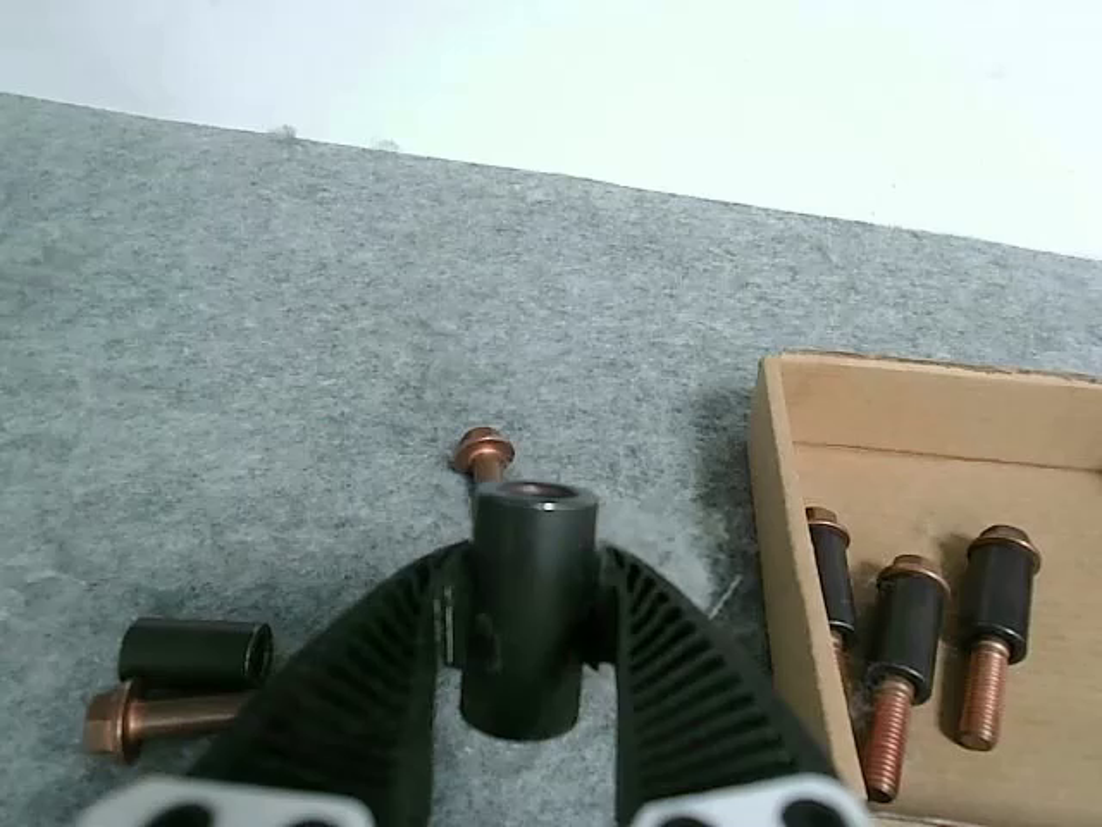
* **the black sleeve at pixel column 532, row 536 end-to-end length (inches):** 1.6
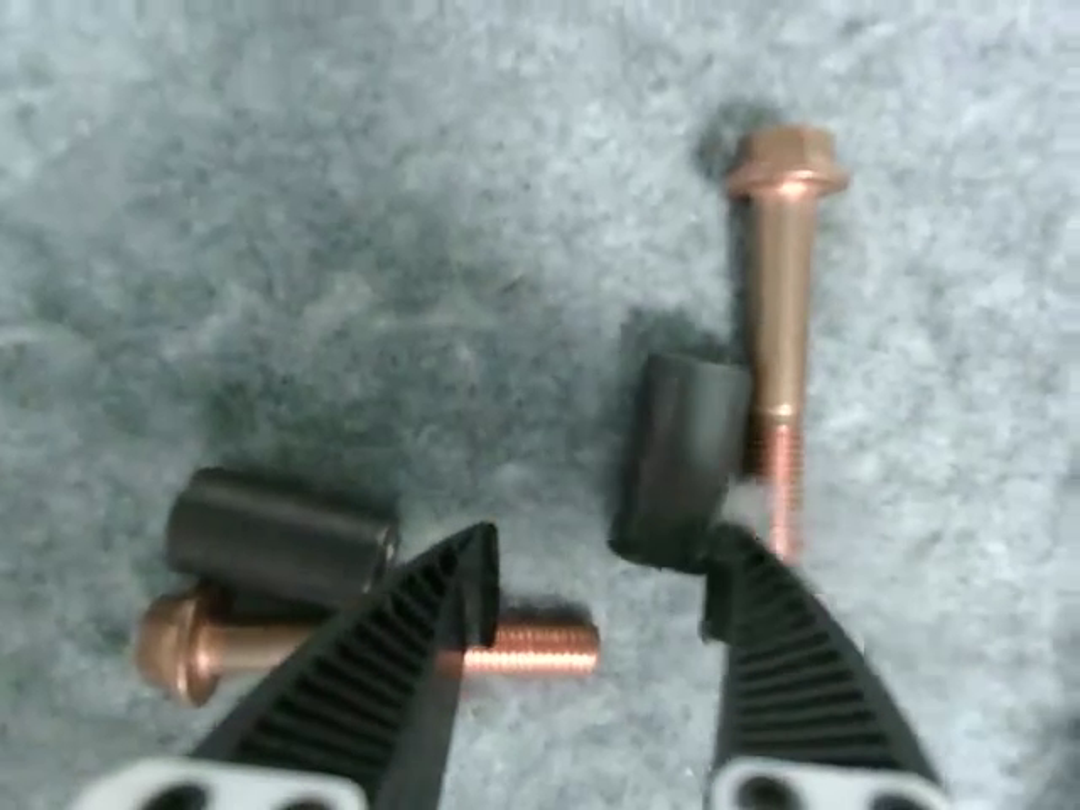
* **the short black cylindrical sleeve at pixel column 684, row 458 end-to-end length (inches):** 1.3
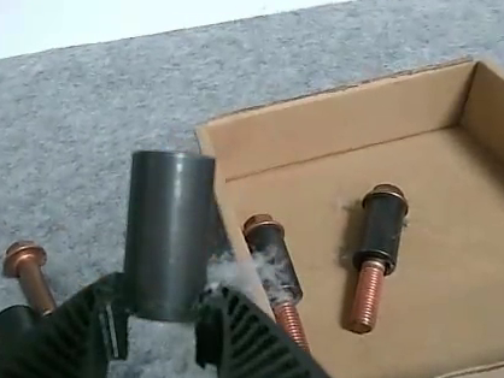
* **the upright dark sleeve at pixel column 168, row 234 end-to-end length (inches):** 1.5
